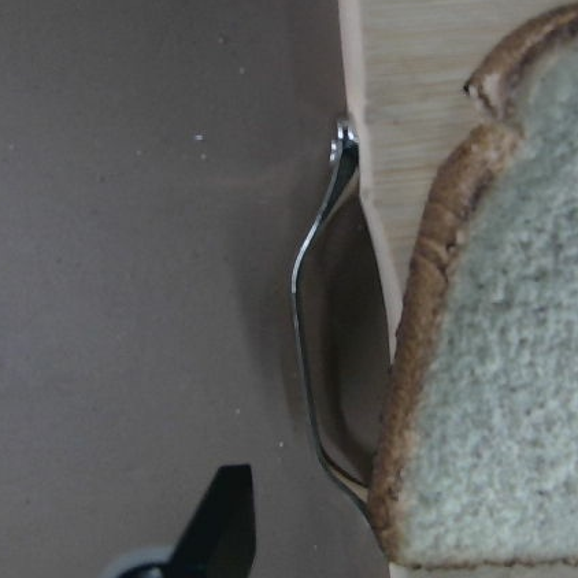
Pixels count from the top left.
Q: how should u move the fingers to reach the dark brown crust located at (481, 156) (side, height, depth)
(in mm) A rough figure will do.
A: Go 7 millimetres right, 79 millimetres up and 26 millimetres back.
